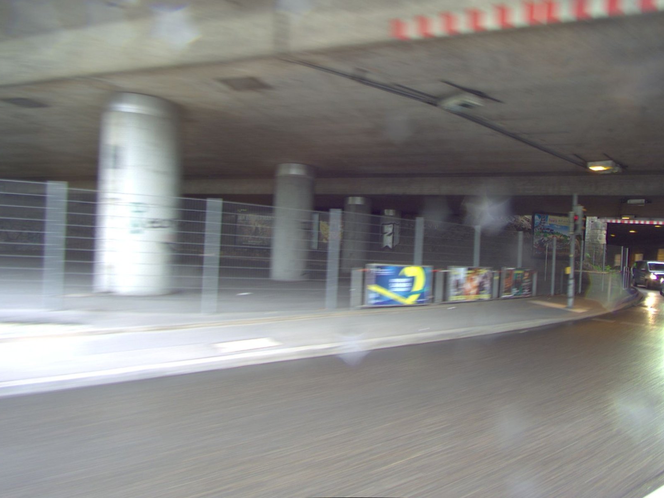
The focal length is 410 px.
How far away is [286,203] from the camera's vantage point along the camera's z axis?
16148 millimetres

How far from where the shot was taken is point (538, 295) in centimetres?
1312

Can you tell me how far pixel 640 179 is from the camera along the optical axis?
17139 mm

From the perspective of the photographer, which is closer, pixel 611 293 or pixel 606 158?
pixel 606 158

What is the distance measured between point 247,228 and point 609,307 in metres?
26.6

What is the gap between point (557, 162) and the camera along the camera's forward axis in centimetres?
1350

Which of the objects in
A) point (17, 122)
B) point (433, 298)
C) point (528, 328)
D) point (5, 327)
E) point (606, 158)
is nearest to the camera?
point (5, 327)

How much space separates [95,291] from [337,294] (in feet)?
18.1

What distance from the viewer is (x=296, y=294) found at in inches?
424

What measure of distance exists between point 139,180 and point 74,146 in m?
9.37

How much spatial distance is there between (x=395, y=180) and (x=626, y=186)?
34.6 ft

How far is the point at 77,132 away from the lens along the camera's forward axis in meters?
14.0

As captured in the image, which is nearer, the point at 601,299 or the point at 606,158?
the point at 606,158

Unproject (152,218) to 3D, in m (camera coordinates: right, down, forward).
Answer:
(-4.03, -0.66, 9.47)

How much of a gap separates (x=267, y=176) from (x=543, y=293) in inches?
644

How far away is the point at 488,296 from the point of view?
460 inches

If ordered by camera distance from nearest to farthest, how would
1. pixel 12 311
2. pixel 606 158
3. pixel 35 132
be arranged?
pixel 12 311
pixel 606 158
pixel 35 132

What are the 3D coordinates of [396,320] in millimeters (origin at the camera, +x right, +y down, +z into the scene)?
(1266, 1342, 7946)

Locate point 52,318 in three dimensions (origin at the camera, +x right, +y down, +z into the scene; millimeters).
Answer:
(-4494, 1081, 6895)

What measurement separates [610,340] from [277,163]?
41.3ft

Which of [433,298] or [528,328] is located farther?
[433,298]

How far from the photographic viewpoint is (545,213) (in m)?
25.3

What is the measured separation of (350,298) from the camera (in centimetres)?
1008
